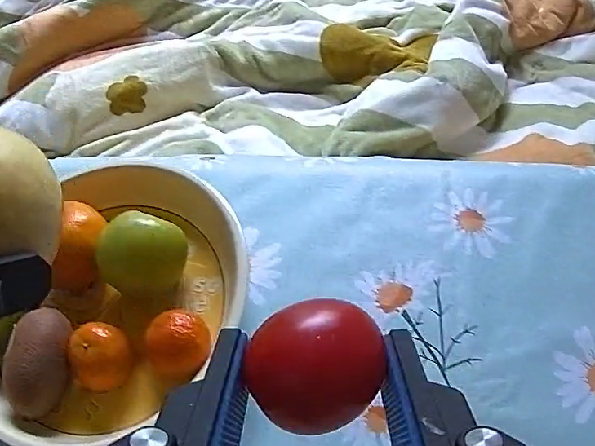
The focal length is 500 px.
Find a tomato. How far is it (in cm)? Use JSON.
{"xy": [314, 367], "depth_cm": 9.9}
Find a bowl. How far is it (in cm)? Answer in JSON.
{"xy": [220, 227], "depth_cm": 29.2}
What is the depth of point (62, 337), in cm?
24.3
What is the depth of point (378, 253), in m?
0.303
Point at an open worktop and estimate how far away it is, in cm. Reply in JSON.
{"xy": [555, 235], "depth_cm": 29.7}
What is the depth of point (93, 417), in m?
0.243
